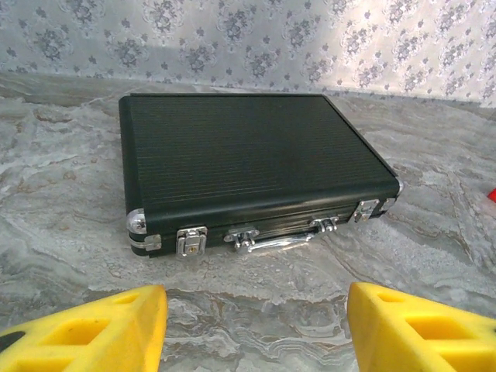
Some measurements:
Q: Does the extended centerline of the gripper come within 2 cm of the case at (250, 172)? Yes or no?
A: No
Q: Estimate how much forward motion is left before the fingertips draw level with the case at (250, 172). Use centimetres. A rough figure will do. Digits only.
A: 22
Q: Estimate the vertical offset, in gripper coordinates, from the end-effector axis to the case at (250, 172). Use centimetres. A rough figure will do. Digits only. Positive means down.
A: 5
